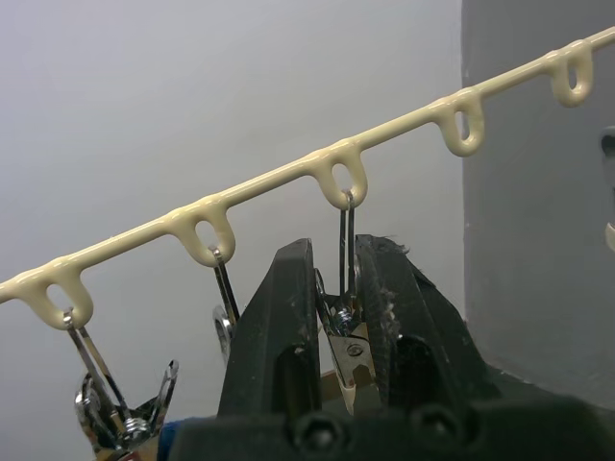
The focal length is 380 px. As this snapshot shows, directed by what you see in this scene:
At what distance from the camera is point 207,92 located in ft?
2.300

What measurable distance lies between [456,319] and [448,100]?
86mm

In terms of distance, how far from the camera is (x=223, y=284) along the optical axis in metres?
0.131

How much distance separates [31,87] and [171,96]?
0.712 feet

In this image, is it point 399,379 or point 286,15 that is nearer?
point 399,379

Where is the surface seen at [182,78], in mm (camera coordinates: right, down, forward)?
(-232, -272, 682)

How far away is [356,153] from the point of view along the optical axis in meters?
0.119

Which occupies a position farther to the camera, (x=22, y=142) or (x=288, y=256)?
(x=22, y=142)

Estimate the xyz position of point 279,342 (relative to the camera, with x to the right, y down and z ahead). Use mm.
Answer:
(-5, 20, 65)

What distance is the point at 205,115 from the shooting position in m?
0.713

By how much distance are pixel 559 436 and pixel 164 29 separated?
30.05 inches

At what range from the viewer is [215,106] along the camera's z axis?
0.713 metres

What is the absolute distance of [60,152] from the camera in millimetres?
650

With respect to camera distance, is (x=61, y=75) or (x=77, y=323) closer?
(x=77, y=323)

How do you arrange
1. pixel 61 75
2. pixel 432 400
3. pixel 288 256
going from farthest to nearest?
1. pixel 61 75
2. pixel 288 256
3. pixel 432 400

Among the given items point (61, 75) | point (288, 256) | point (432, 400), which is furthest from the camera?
point (61, 75)

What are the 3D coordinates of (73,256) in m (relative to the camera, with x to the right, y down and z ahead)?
(-0.069, 0.008, 0.109)

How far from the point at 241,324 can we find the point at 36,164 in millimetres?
741

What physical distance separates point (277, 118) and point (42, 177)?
43.2 cm

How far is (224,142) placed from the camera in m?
0.738

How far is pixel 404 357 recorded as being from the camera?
65mm

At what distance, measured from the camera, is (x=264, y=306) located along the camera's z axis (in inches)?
2.91

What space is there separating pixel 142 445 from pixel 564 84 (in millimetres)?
194
